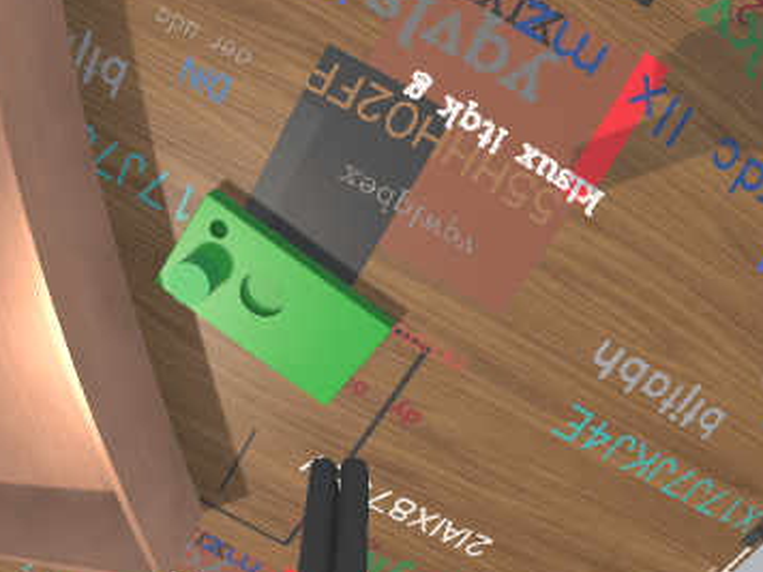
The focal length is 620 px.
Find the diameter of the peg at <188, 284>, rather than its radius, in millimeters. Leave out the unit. 19
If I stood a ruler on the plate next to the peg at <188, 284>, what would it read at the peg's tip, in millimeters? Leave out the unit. 12
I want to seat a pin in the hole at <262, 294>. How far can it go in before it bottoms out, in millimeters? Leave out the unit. 4
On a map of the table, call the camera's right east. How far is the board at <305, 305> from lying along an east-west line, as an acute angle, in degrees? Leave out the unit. 37
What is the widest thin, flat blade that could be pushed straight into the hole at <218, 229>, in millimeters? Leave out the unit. 8
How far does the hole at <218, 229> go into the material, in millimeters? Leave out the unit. 7
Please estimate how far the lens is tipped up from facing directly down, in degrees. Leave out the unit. 22
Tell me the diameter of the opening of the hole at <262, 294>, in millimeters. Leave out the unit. 21
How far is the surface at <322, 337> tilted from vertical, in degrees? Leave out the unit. 90
